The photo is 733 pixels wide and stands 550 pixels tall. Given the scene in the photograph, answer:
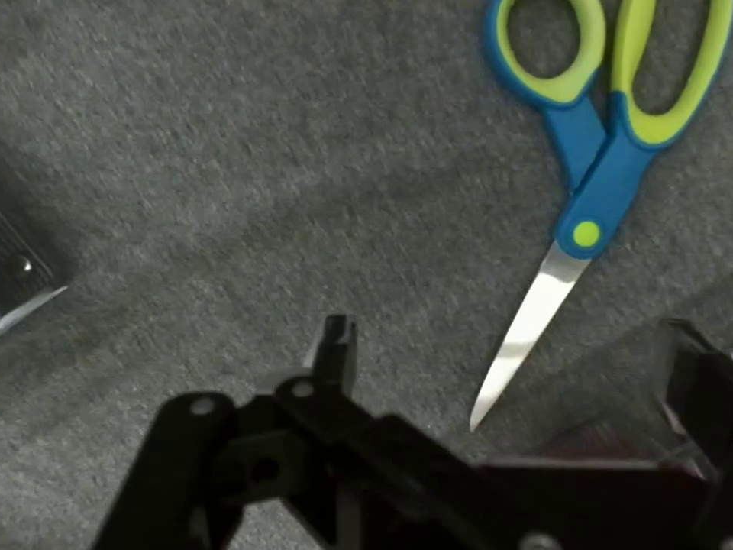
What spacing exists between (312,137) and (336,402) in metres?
0.133

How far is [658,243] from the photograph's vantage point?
21.7 cm

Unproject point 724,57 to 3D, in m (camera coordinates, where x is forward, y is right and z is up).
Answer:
(0.199, 0.132, 0.080)

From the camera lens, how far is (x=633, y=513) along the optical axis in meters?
0.082

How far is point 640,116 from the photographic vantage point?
0.650 feet

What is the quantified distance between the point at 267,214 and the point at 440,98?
3.18 inches

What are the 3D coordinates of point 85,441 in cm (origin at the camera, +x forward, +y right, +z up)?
(25.5, -12.3, -7.3)

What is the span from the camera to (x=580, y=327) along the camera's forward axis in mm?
228

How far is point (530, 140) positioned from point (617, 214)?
4.4 cm

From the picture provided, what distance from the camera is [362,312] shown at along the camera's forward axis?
0.764ft

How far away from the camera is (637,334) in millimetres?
227

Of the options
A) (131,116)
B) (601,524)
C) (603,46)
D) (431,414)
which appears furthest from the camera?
(431,414)

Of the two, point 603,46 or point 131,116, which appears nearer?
point 603,46

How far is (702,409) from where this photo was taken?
0.131 meters

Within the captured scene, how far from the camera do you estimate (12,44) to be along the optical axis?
0.715 ft

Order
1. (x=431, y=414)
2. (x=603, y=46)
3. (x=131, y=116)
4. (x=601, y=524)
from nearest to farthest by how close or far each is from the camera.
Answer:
(x=601, y=524) → (x=603, y=46) → (x=131, y=116) → (x=431, y=414)

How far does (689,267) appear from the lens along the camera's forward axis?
21.9 centimetres

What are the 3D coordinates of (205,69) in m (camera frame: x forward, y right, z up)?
(0.215, -0.060, 0.077)

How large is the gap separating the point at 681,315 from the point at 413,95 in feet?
0.464

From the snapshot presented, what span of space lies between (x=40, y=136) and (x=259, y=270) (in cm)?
9.7

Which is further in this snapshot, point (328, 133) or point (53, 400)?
point (53, 400)

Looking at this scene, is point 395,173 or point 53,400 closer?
point 395,173

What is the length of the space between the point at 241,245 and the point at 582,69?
0.145m
